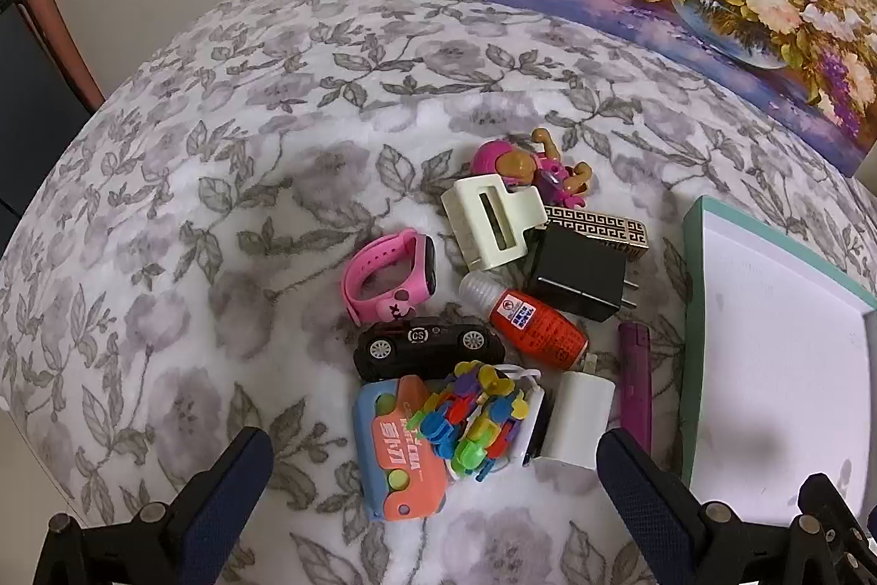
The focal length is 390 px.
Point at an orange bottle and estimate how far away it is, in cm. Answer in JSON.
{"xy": [531, 326], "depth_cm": 19.6}
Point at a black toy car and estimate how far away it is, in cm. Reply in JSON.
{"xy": [429, 346], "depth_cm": 18.0}
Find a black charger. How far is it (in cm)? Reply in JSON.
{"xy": [578, 279], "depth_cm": 19.5}
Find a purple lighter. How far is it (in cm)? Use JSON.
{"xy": [634, 384], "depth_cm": 19.3}
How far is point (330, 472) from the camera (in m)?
0.190
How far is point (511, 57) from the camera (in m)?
0.308
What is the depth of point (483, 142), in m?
0.266
